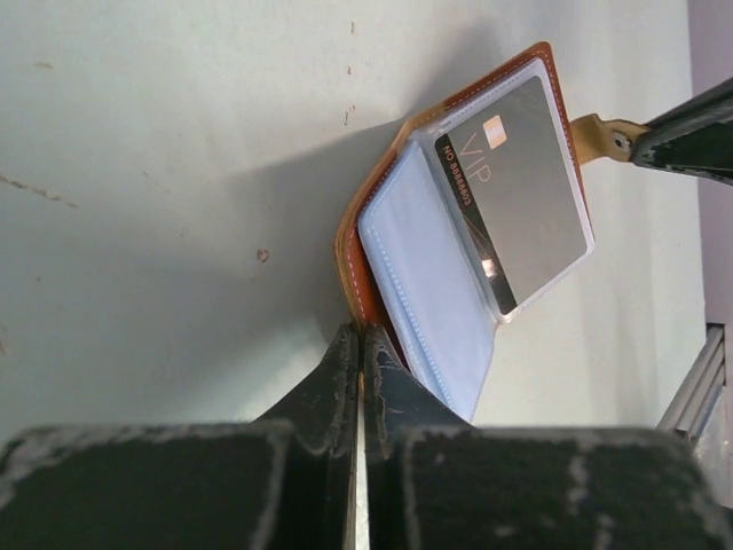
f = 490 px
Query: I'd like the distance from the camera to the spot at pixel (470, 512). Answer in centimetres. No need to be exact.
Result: Roughly 3 centimetres
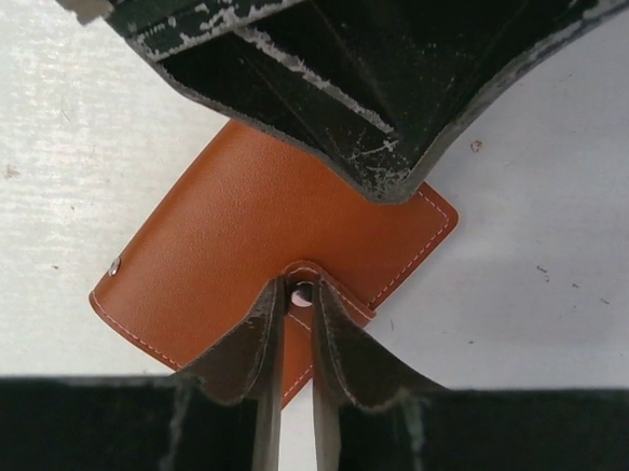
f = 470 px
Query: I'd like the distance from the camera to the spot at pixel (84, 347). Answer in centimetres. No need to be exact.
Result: Roughly 18 centimetres
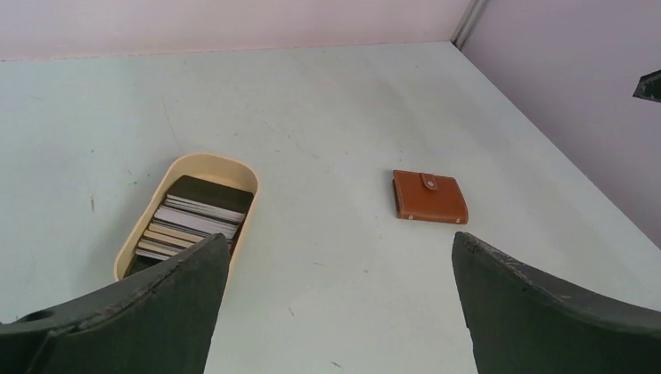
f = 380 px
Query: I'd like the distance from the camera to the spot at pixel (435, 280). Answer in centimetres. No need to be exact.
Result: Roughly 48 centimetres
